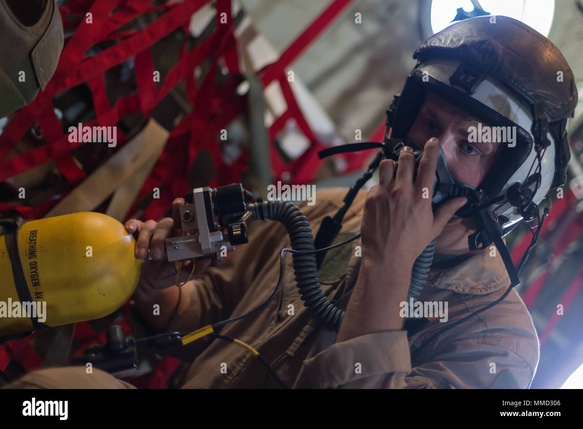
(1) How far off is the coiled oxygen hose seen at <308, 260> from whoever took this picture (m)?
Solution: The coiled oxygen hose seen at <308, 260> appears at a camera distance of 0.962m.
